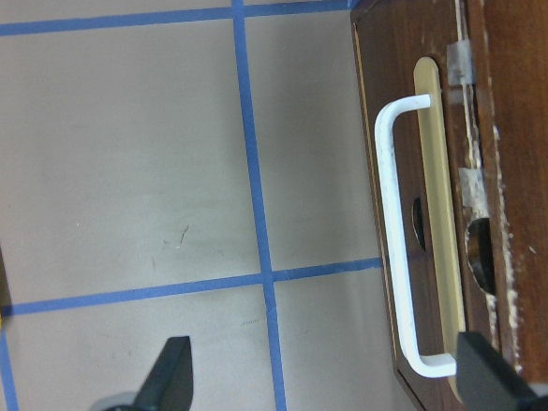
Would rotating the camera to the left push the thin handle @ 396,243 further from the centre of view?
Yes

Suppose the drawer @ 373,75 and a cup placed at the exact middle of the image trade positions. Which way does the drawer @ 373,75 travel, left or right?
Left

